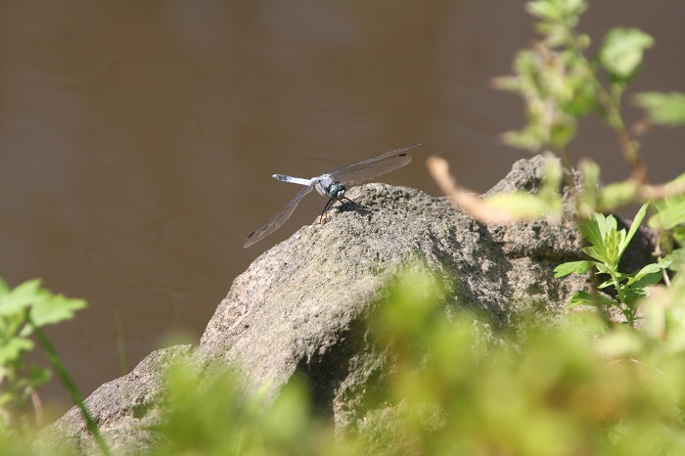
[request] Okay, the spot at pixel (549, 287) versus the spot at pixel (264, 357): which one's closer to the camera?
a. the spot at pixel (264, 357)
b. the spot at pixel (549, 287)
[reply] a
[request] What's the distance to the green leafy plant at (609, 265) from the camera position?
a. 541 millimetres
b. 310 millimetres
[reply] a
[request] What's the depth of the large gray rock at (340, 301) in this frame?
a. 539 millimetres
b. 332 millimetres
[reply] a
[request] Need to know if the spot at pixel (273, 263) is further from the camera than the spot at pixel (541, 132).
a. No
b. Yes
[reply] b
